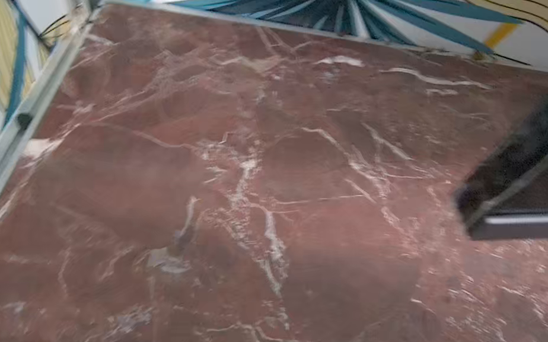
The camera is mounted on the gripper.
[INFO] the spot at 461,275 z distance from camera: 329 mm
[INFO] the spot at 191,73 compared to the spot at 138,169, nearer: the spot at 138,169
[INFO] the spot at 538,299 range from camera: 327 mm
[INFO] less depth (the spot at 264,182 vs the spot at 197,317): the spot at 197,317
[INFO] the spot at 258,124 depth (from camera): 391 mm
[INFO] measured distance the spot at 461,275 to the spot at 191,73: 310 mm
